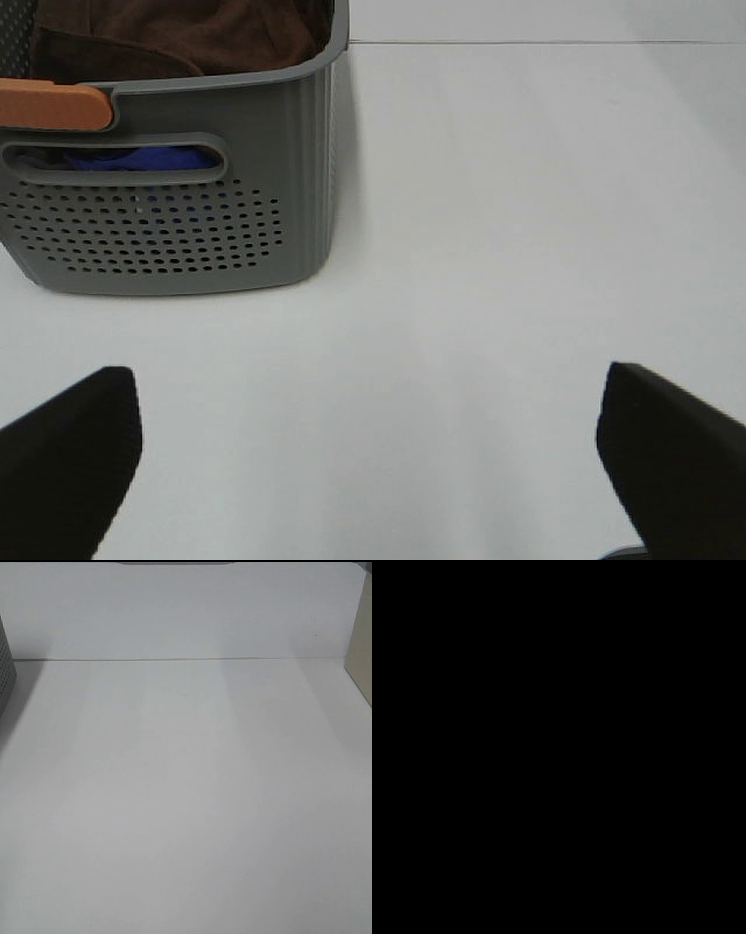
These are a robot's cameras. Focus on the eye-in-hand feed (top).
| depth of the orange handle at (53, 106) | 29cm |
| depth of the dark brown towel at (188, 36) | 51cm |
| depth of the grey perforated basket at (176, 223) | 37cm |
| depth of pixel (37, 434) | 9cm |
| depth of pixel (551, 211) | 52cm |
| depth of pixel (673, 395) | 10cm |
